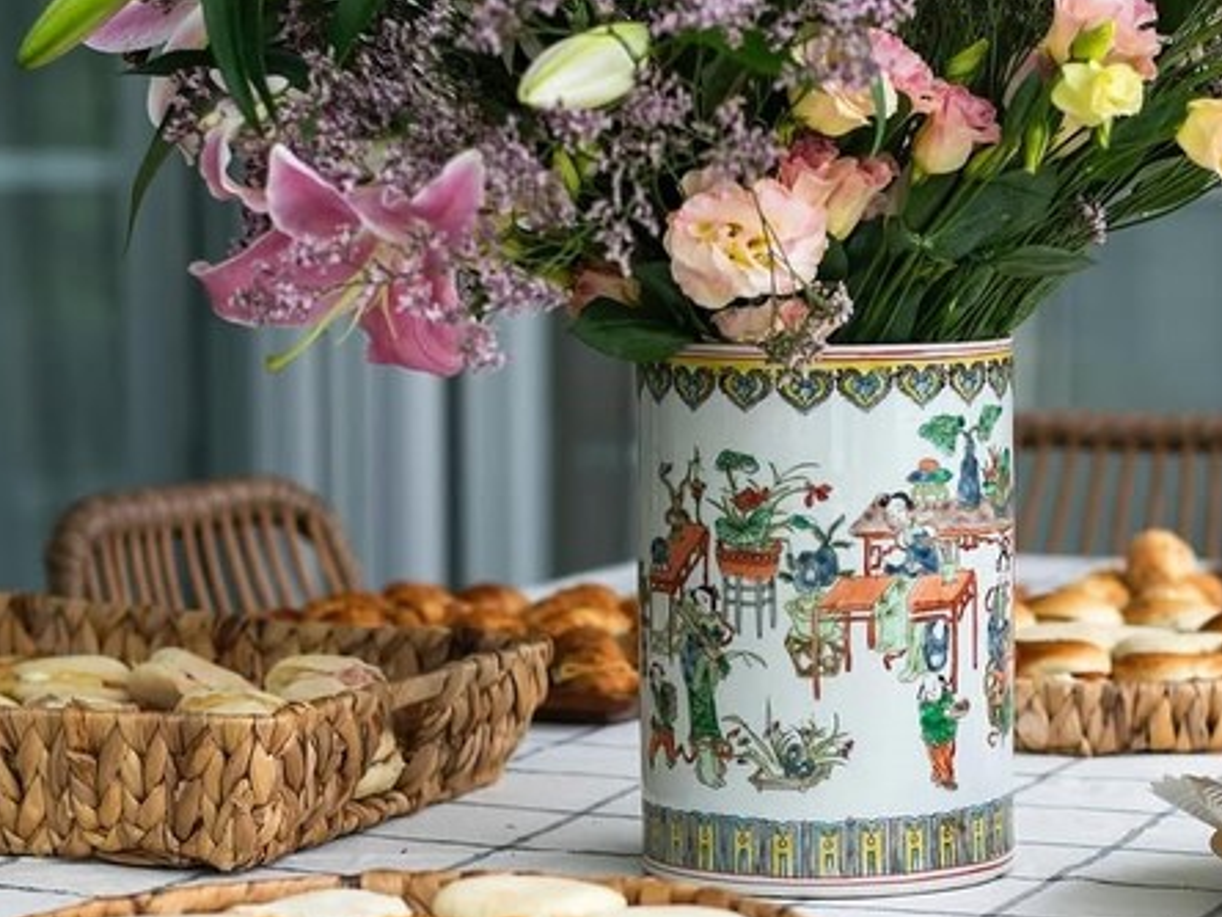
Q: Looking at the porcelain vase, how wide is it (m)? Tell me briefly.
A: The porcelain vase measures 0.2 meters across.
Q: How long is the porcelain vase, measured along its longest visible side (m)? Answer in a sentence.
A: The real-world length of the porcelain vase comes to approximately 0.3 meters.
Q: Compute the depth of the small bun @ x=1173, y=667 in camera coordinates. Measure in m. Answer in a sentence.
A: The distance between the camera and the small bun @ x=1173, y=667 comes out to 3.0 meters.
